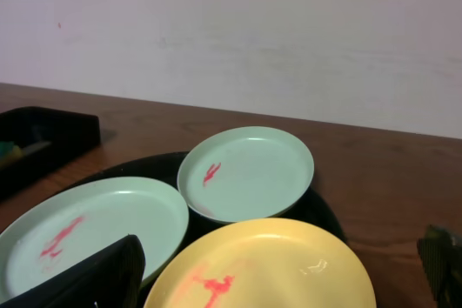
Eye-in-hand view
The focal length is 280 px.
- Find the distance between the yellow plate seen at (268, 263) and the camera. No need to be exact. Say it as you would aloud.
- two hundred seventy-three millimetres
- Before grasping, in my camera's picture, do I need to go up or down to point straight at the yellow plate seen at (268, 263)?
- down
